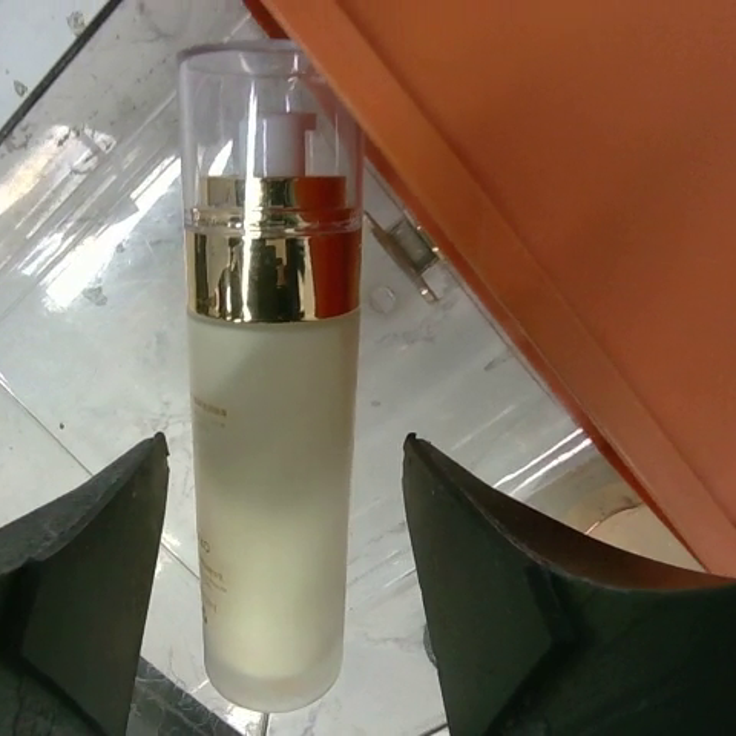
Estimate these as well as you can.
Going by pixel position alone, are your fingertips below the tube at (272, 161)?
yes
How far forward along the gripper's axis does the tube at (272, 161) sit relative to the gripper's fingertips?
3 centimeters
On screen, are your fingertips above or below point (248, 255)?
below
